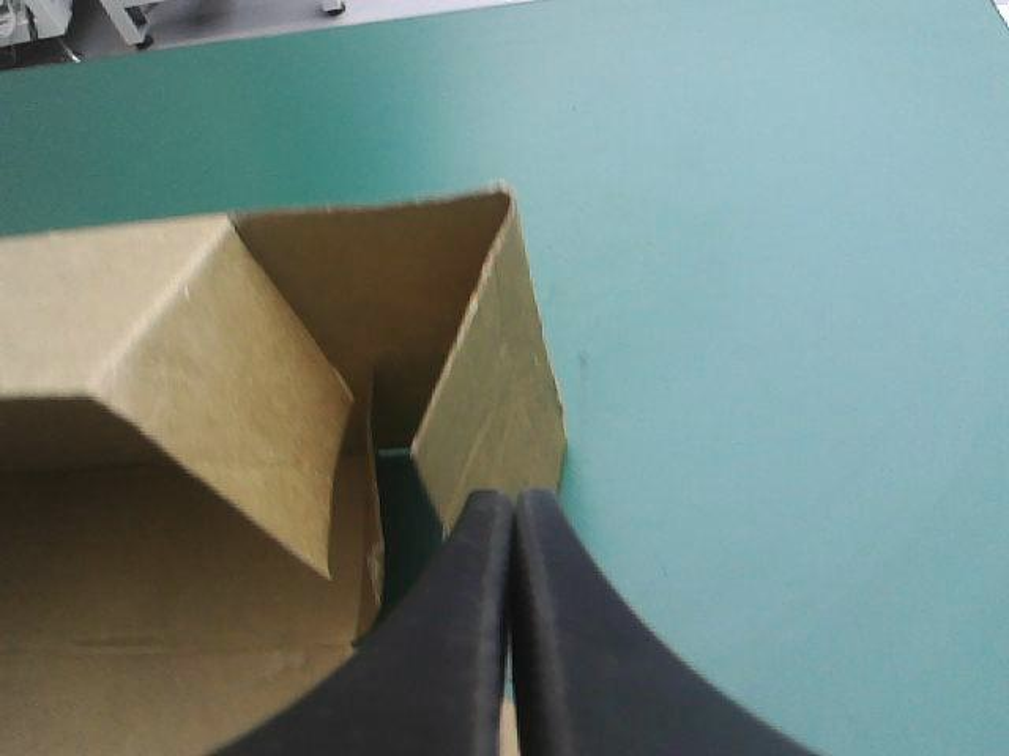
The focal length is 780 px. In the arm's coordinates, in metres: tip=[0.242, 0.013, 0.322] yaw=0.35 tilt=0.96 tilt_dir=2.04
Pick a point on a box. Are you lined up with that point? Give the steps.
Box: pixel (183, 503)
Where the gripper would land, going straight down: (596, 744)
Error right in the image ≈ -0.211 m
Error up in the image ≈ 0.114 m
Image right, in the arm's axes = (cos(yaw), sin(yaw)) = (cos(0.35), sin(0.35)) = (0.939, 0.343)
Image up, in the arm's axes = (-sin(yaw), cos(yaw)) = (-0.343, 0.939)
Move = error right × image right + error up × image up = -0.211 × (0.939, 0.343) + 0.114 × (-0.343, 0.939) = (-0.237, 0.035) m
Goal = tip + move = (0.242, 0.013) + (-0.237, 0.035) = (0.005, 0.048) m
Distance to move = √((-0.237)² + 0.035²) = 0.240 m
Lined up (within 0.02 m)? 0.240 ≥ 0.02, so no
